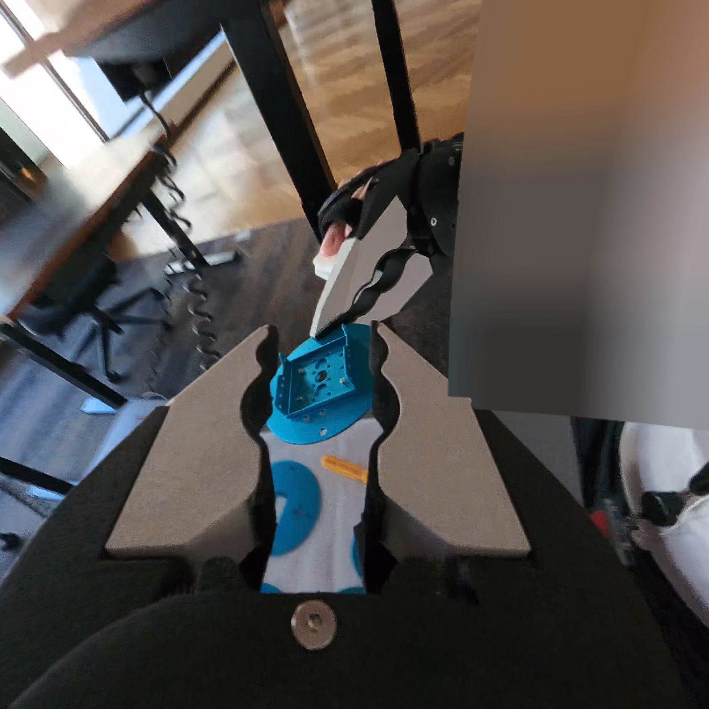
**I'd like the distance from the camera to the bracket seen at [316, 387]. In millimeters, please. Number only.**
193

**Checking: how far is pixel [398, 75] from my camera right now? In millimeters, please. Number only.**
1436

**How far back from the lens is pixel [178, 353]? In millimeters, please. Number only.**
1917

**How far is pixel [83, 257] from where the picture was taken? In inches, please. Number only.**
52.7

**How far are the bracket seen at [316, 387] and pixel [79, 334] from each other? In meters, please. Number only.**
2.899

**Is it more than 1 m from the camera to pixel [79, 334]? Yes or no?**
Yes.

